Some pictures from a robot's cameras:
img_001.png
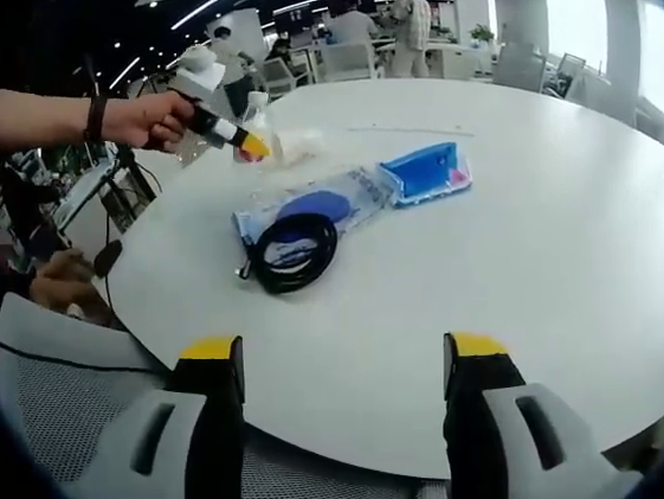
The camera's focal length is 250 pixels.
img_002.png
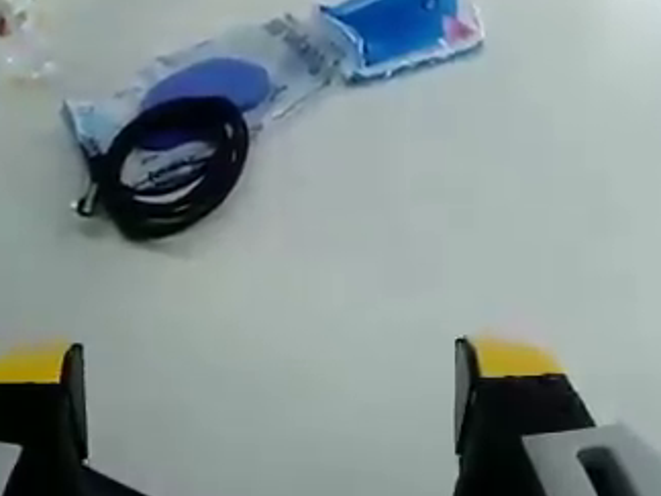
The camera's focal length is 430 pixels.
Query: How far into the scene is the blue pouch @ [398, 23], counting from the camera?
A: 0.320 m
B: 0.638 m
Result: A
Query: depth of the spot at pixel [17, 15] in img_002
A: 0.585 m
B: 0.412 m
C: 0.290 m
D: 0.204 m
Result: C
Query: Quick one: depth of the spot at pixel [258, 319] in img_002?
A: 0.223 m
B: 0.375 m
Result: A
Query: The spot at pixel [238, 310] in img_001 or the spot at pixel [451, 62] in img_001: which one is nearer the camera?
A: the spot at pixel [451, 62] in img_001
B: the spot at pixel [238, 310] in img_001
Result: B
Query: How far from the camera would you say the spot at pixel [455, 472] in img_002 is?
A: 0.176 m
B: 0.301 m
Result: A
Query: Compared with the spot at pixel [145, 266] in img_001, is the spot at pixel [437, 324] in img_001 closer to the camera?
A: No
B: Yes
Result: B
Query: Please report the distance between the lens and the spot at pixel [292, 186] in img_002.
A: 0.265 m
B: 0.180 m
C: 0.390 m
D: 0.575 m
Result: A
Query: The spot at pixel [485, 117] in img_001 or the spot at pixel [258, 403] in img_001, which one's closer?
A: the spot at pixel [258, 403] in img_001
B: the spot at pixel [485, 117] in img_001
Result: A
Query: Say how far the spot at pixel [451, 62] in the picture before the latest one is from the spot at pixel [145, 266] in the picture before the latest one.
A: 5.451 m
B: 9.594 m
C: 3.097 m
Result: C
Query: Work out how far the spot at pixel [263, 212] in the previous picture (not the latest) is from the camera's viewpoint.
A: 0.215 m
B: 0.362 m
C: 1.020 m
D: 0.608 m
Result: B
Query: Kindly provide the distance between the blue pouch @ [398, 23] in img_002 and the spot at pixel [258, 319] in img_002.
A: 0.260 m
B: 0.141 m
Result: A
